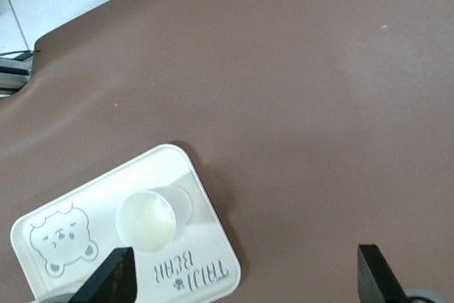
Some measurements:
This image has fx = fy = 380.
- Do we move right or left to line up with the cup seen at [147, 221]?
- left
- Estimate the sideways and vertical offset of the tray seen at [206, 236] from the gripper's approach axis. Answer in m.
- left 0.075 metres, down 0.146 metres
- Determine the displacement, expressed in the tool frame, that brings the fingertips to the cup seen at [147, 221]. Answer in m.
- left 0.152 metres, down 0.121 metres, forward 0.330 metres
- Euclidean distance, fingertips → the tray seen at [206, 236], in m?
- ~0.376 metres
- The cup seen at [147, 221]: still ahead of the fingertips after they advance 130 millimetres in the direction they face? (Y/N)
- Y
